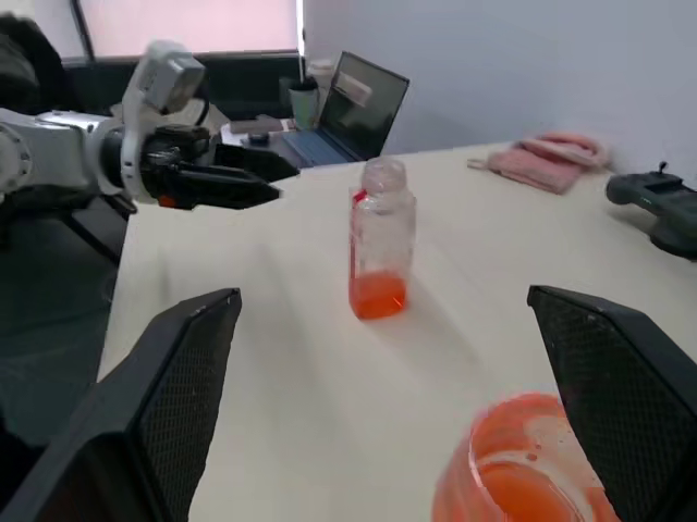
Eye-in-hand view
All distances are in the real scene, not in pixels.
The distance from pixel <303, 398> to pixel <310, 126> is 1061 millimetres.
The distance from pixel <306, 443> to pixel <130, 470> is 279 millimetres.
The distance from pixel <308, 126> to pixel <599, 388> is 1278 millimetres.
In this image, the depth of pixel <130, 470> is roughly 57 millimetres.
